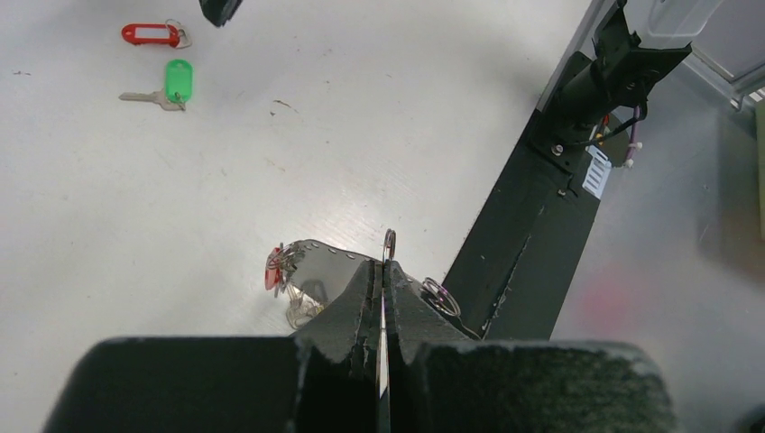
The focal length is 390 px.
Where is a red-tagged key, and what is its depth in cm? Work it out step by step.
Pixel: (139, 33)
Endpoints: (122, 32), (178, 36)
Size in the image = √((178 − 122)² + (36 − 32)²) = 56 px
True size ≈ 5.0 cm
Depth = focal length × true size ÷ size in the image = 390 × 5.0 ÷ 56 = 34.8 cm
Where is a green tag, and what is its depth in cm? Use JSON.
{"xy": [179, 71], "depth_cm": 36.6}
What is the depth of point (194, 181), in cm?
34.0
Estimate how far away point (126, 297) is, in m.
0.30
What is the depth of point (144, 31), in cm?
36.8
